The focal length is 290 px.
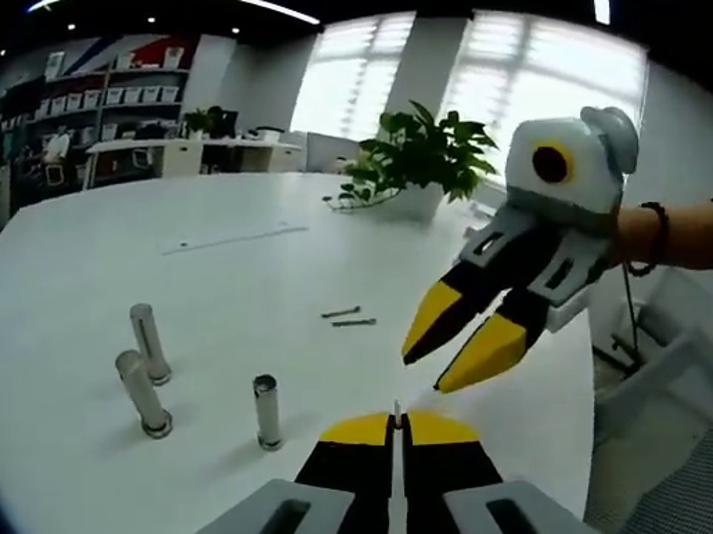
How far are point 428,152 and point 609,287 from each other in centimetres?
199.4

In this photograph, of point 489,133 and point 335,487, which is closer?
point 335,487

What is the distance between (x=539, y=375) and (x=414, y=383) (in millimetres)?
172

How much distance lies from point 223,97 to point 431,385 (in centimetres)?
609.1

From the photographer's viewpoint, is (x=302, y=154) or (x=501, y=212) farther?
(x=302, y=154)

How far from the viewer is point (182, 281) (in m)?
0.324

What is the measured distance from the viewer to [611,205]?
4.52 inches

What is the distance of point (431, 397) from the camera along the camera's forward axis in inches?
9.43

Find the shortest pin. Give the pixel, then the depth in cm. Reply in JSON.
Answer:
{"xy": [266, 411], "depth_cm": 15.1}

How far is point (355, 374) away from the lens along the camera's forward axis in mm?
253

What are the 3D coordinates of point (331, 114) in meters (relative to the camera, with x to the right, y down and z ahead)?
(-0.384, -2.072, 3.595)

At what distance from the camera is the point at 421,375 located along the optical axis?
0.266m

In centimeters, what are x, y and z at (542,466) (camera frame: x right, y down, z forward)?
(15.3, 17.0, 16.8)

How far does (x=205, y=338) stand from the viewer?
25.0 cm

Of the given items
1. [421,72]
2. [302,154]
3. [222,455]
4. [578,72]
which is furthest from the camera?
[302,154]

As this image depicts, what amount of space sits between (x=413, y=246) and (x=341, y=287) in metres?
0.280

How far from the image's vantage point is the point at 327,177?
1.256m

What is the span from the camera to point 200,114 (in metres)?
2.676
